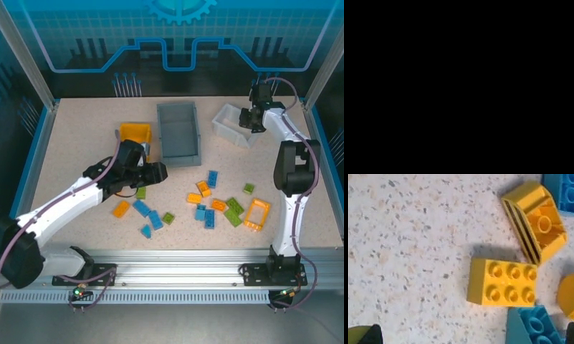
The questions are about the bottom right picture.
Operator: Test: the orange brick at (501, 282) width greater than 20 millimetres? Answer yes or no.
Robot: yes
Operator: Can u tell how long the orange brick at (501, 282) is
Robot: Best guess, 52 millimetres.
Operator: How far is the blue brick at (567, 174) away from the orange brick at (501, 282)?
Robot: Roughly 105 millimetres.
